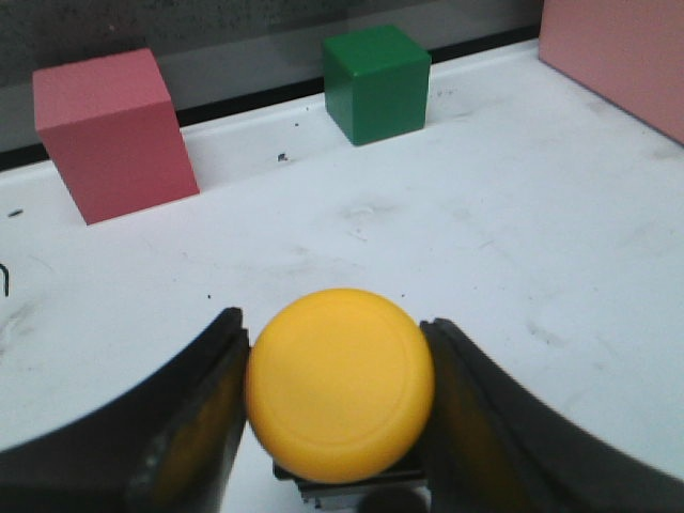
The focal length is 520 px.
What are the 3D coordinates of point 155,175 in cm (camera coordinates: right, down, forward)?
(-9.6, -2.9, 27.1)

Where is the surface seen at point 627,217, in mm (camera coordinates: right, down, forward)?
(142, -8, 264)

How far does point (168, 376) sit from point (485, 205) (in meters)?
0.217

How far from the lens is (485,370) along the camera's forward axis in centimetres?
9.5

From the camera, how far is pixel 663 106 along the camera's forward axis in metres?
0.304

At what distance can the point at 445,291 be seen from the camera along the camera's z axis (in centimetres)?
23.2

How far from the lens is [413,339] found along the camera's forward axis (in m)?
0.108

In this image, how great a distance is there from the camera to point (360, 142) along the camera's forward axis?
0.316 metres

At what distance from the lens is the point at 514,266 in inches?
9.54

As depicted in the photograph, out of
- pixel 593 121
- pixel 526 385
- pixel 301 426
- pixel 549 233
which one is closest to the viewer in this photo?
pixel 301 426

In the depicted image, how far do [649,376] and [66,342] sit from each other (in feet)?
0.756

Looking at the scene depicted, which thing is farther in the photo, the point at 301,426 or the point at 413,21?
the point at 413,21

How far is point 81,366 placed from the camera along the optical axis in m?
0.211

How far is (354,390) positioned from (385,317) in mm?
17

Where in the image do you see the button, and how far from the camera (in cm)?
[340, 386], 10.2 cm

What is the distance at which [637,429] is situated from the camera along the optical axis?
183 mm

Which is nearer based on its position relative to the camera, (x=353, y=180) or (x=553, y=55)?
(x=353, y=180)

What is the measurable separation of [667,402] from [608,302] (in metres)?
0.047
